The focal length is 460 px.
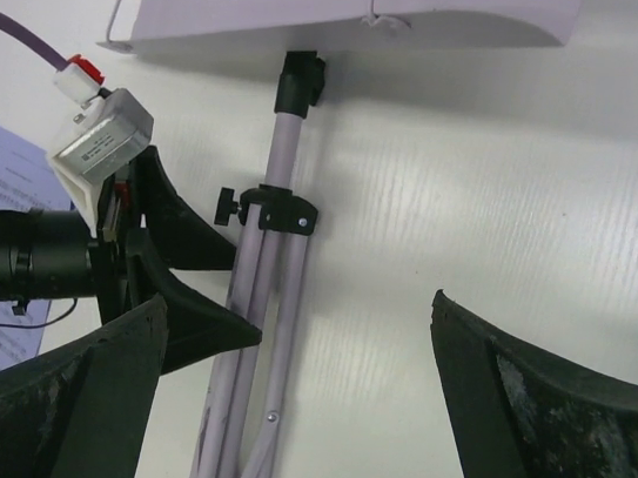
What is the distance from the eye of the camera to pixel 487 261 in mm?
311

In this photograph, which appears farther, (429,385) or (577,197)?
(429,385)

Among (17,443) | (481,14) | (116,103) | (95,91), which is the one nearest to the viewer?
(17,443)

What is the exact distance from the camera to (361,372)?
0.35 metres

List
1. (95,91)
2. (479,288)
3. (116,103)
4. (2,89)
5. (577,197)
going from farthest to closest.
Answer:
(2,89) → (479,288) → (577,197) → (95,91) → (116,103)

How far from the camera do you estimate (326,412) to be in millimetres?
359

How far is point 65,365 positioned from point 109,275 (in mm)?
178

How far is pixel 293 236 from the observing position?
0.35 m

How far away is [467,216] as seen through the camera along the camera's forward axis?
1.043 ft

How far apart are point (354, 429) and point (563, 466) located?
0.30 m

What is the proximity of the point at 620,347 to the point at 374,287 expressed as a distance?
6.32 inches

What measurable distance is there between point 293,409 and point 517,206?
23.1 cm

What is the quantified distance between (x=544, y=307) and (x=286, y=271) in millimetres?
182

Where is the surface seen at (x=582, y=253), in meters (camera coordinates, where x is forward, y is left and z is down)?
(0.287, -0.165, 0.009)

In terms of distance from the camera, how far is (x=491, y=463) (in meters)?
0.10

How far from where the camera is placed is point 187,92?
1.401 ft

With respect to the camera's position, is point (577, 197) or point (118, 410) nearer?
point (118, 410)

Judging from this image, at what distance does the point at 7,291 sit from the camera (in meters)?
0.26

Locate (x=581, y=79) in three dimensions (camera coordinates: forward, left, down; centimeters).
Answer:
(29.0, -16.5, -10.1)

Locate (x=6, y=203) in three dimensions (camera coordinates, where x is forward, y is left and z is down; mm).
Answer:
(540, 371, -42)

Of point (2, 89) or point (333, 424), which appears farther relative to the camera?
point (2, 89)

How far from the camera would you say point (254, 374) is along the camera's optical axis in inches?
15.22

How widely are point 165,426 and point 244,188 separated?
0.24 metres
